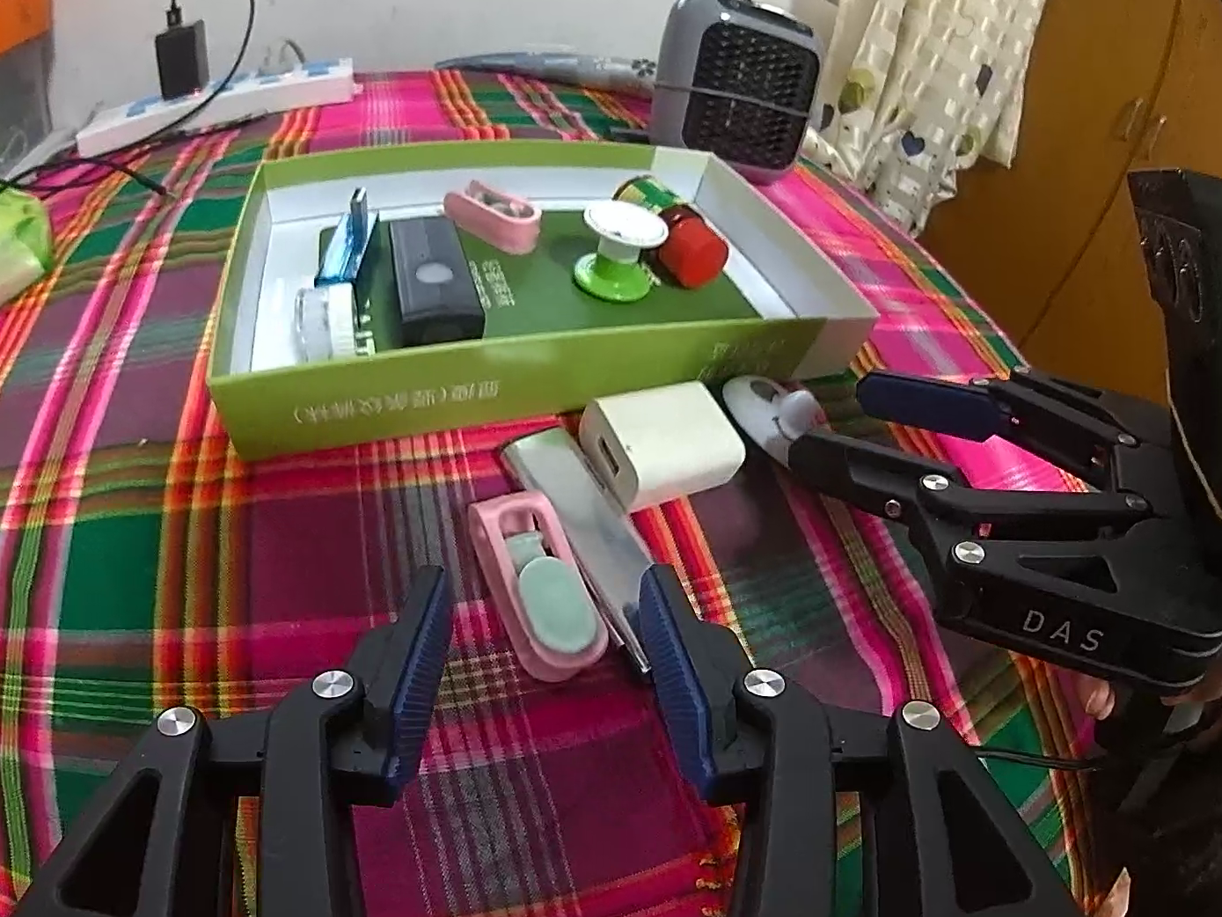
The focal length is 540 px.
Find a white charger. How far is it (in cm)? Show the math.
Position in the image: (668, 443)
Edge pixels: (591, 462), (729, 422)
Span in the image = √((729 − 591)² + (462 − 422)²) = 144 px
Actual span ≈ 4.3 cm
Distance from the camera = focal length × actual span ÷ span in the image = 540 × 4.3 ÷ 144 = 16.1 cm
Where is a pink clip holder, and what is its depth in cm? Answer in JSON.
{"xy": [511, 515], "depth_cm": 12.8}
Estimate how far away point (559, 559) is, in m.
0.120
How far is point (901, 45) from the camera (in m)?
0.438
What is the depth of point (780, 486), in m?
0.170
